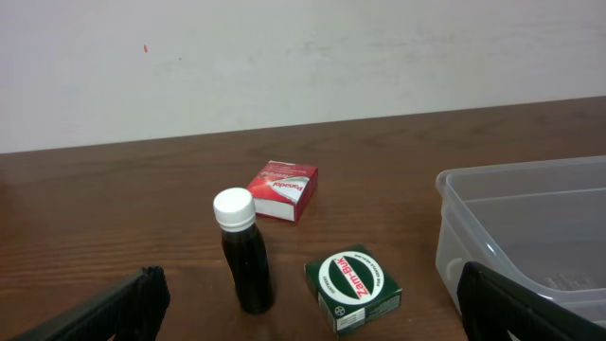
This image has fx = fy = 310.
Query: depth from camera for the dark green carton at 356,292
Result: 9.9 inches
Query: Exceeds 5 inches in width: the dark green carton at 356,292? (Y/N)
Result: N
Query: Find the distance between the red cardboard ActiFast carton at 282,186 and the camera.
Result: 14.8 inches
